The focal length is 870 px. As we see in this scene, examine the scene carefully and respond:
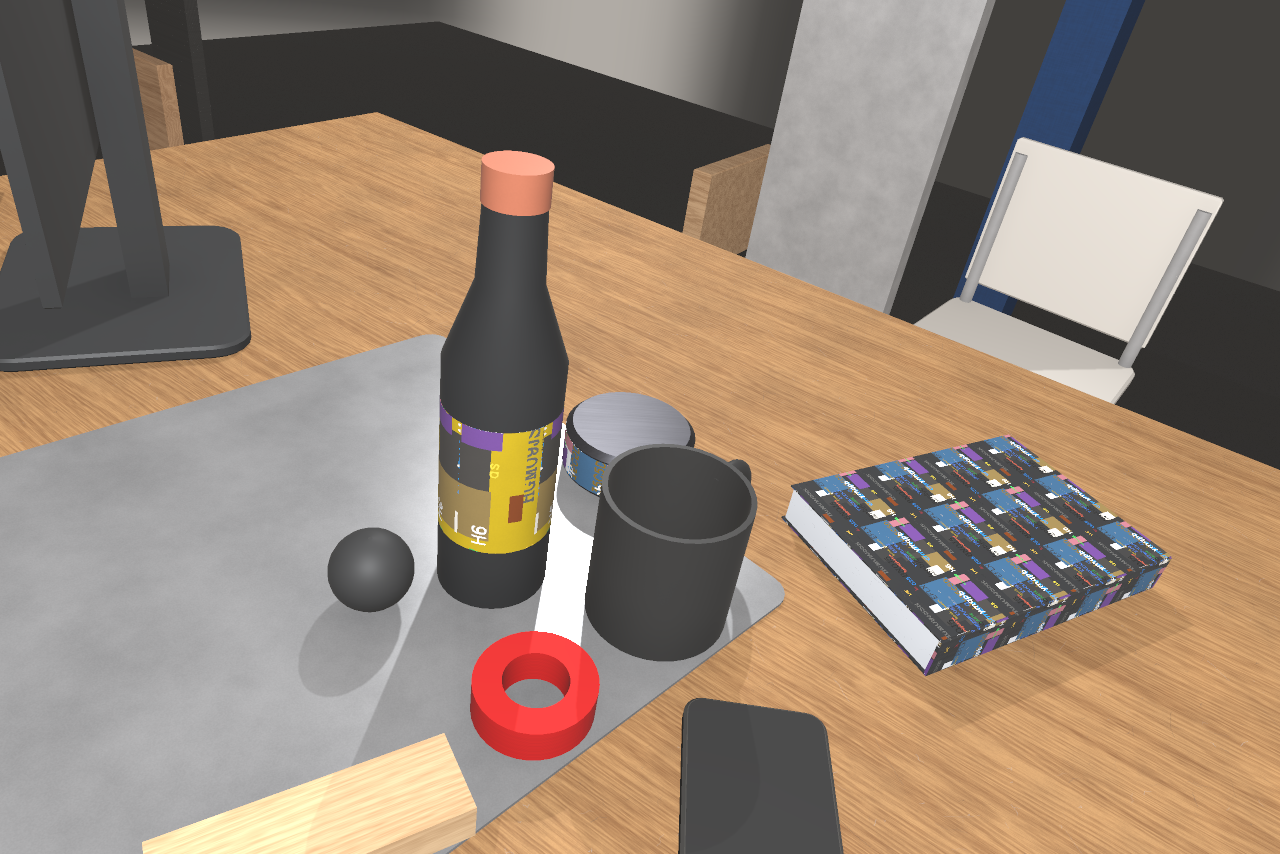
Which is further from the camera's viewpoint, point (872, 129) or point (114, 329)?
point (872, 129)

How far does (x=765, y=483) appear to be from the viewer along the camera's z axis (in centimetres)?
59.7

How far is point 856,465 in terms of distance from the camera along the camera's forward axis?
63.0 centimetres

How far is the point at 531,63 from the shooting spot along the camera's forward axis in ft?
17.900

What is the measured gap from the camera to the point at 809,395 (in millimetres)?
703

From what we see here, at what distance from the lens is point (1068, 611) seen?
1.698 feet

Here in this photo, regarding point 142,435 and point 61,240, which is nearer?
point 61,240

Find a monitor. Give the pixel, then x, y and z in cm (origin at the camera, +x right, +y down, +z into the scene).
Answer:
(49, 174), at (-29.0, -12.4, 42.9)

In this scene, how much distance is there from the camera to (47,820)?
343 millimetres

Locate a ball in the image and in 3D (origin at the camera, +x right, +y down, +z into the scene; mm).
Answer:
(370, 569), at (-132, 70, 427)

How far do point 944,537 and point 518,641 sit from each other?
0.882 ft

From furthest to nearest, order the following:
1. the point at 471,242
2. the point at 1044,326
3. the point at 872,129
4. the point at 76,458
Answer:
the point at 1044,326 > the point at 872,129 > the point at 471,242 > the point at 76,458

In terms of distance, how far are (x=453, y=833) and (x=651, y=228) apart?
2.345ft

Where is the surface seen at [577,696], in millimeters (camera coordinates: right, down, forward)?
(-29, 125, 404)

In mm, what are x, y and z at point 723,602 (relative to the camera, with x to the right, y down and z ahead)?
(43, 90, 447)

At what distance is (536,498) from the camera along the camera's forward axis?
434mm

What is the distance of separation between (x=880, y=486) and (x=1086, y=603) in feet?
0.450

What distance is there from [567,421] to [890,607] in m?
0.227

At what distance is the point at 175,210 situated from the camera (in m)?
0.818
